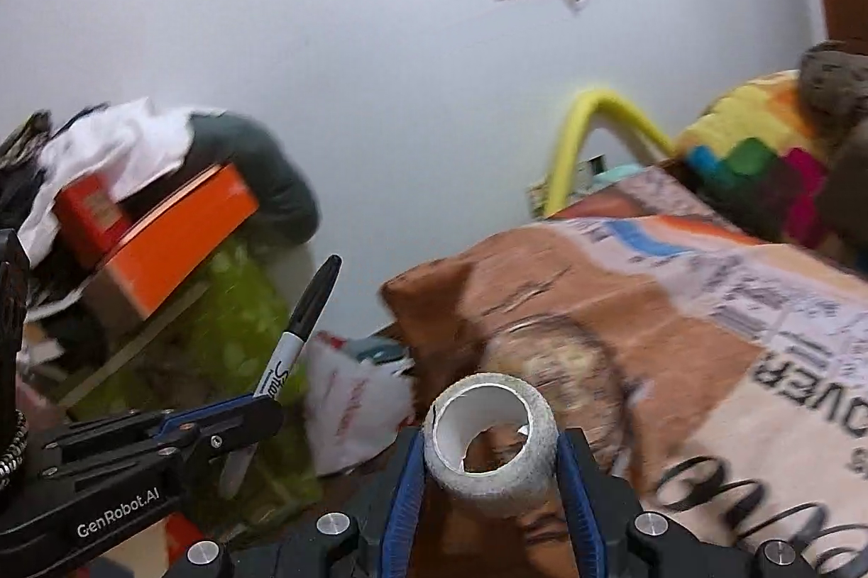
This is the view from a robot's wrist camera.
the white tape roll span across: 3.5cm
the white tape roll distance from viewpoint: 12.4cm
